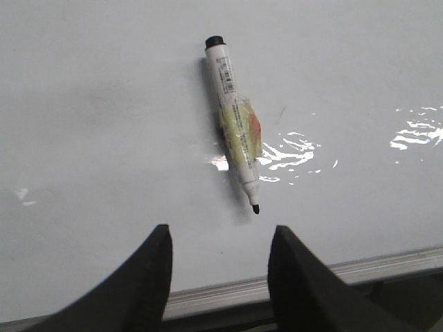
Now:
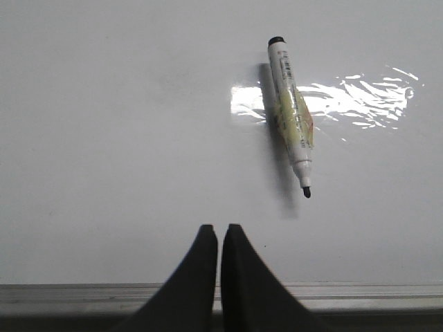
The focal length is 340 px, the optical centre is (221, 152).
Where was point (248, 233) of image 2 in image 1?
[204, 243]
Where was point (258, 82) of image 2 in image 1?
[199, 83]
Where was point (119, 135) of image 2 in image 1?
[59, 169]
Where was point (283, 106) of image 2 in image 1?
[227, 125]
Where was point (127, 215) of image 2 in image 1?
[88, 248]
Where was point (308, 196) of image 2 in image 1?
[257, 212]
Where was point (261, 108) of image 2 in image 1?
[206, 114]
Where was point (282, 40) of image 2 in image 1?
[221, 41]
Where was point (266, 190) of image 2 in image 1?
[219, 201]
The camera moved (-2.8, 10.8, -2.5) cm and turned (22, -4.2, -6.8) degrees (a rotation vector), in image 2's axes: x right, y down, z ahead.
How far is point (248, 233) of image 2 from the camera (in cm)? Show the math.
Match in image 1: (204, 243)
Lens distortion: small
Without the rotation = (204, 243) rotated by (-22, 4.2, 6.8) degrees = (207, 405)
Disparity in y = 405 - 233 = 172 px
Pixels from centre = 405 - 152 = 253 px
Depth = (focal length * move down - pixels from centre * move ahead) / disparity = (340 * 10.8 - 253 * (-2.5)) / 172 = (3672 - (-632.5)) / 172 = 4304.5 / 172 = 25.0 cm
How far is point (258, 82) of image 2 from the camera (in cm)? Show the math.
Match in image 1: (199, 83)
Lens distortion: small
Without the rotation = (199, 83) rotated by (-22, 4.2, 6.8) degrees = (225, 214)
Disparity in y = 214 - 82 = 132 px
Pixels from centre = 214 - 152 = 62 px
Depth = (focal length * move down - pixels from centre * move ahead) / disparity = (340 * 10.8 - 62 * (-2.5)) / 132 = (3672 - (-155)) / 132 = 3827 / 132 = 29.0 cm
